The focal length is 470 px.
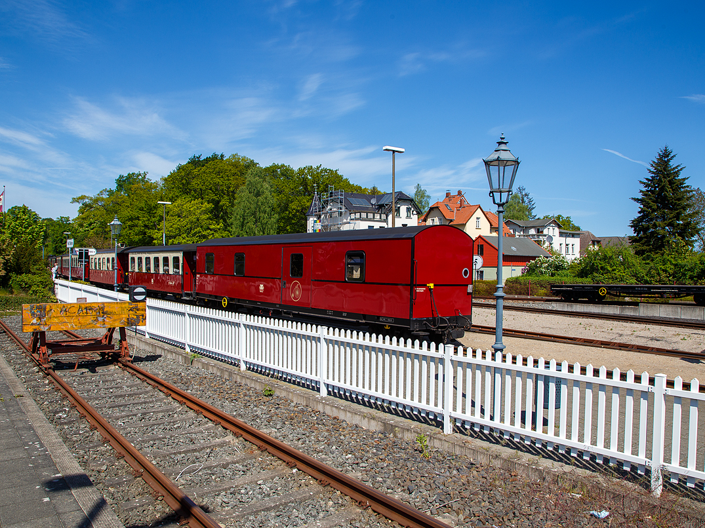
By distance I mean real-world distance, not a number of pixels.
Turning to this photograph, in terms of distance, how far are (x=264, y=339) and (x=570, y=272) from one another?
33.7m

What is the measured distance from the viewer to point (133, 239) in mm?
56033

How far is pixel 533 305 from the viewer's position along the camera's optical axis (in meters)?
26.6

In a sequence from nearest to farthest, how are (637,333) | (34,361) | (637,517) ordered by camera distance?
(637,517) < (34,361) < (637,333)

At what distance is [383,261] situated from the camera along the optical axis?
11.4m

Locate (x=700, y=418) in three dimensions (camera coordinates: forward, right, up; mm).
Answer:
(6755, 4864, -2163)

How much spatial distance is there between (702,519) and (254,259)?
1395 cm

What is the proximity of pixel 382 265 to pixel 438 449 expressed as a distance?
20.5ft

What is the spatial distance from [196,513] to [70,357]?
905cm

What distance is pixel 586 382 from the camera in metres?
4.85

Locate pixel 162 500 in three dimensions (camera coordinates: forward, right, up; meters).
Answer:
(4.39, -1.78, -2.21)

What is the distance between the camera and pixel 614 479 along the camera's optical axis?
446cm

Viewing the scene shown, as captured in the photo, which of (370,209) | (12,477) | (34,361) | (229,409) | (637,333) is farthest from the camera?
(370,209)

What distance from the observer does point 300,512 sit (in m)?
4.19

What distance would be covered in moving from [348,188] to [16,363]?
70150mm

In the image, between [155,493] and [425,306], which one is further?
[425,306]

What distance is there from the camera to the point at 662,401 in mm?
4272

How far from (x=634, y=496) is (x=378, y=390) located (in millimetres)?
3325

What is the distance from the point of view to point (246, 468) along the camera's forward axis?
5.06m

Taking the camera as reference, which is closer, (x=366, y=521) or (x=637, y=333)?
(x=366, y=521)

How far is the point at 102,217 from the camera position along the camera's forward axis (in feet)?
250

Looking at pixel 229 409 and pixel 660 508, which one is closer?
pixel 660 508

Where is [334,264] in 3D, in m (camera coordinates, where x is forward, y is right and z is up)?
(12.67, -0.48, -0.03)
